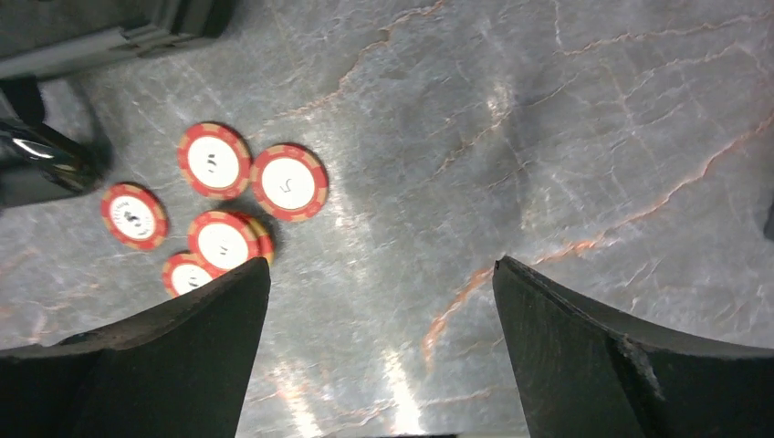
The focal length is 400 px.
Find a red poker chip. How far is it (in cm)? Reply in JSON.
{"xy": [132, 212], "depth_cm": 21.8}
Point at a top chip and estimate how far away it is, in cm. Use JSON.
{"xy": [214, 154], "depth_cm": 19.6}
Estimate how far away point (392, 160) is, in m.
0.185
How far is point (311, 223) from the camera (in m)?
0.204
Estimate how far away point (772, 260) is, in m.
0.174
